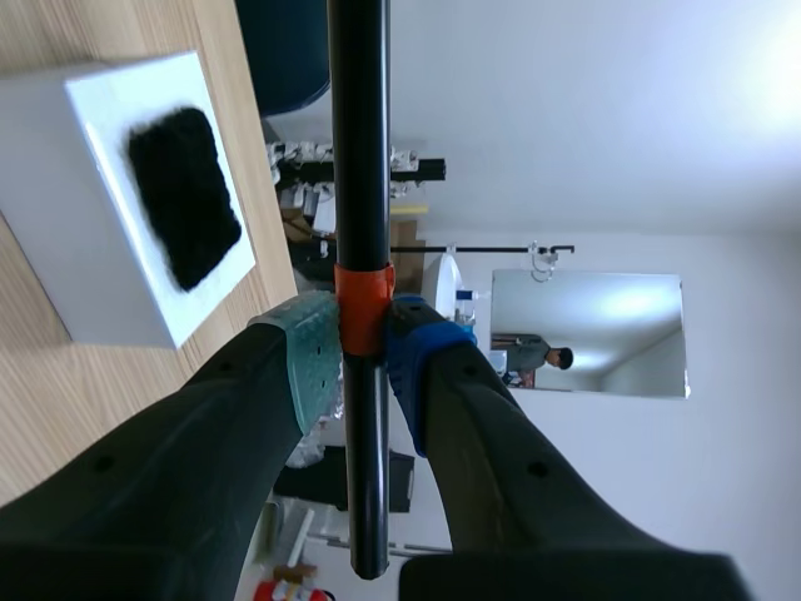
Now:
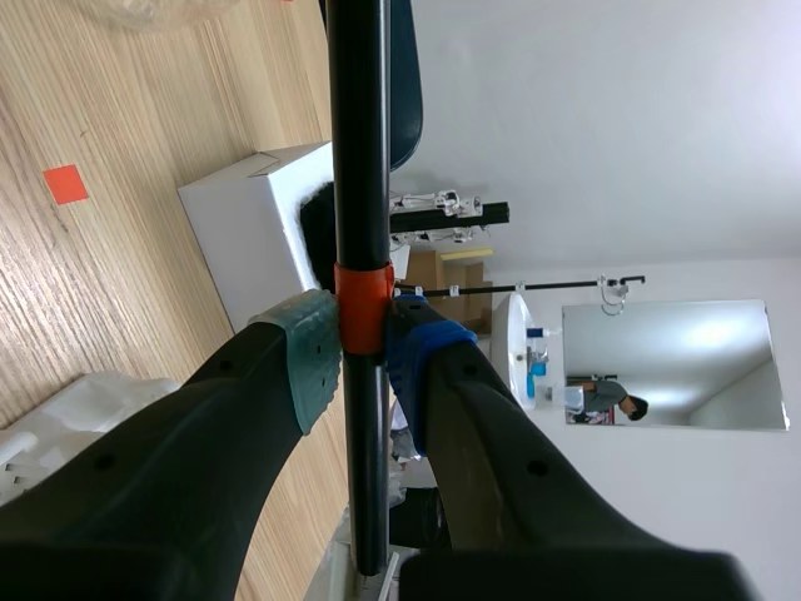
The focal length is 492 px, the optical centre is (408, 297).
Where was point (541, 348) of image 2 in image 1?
[469, 311]
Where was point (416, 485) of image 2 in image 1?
[333, 443]
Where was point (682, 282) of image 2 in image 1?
[608, 252]
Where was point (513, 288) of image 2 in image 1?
[445, 249]
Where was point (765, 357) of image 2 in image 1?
[675, 327]
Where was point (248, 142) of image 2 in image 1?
[79, 41]
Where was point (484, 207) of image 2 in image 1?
[420, 162]
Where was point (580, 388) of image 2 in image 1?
[504, 352]
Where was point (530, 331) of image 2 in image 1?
[459, 293]
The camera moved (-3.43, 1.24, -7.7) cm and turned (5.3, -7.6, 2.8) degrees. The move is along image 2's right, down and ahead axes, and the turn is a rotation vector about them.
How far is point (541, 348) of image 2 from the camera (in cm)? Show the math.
Match in image 1: (469, 311)
Lens distortion: small
Without the rotation = (469, 311) rotated by (-5.3, 7.6, -2.8) degrees = (539, 353)
Shift in y = 353 - 348 = 5 px, too small to triangulate
Depth ~ 246.5 cm
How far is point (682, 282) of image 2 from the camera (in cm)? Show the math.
Match in image 1: (608, 252)
Lens distortion: small
Without the rotation = (608, 252) rotated by (-5.3, 7.6, -2.8) degrees = (686, 284)
Shift in x = 686 - 682 = 4 px, too small to triangulate
Depth ~ 237.1 cm
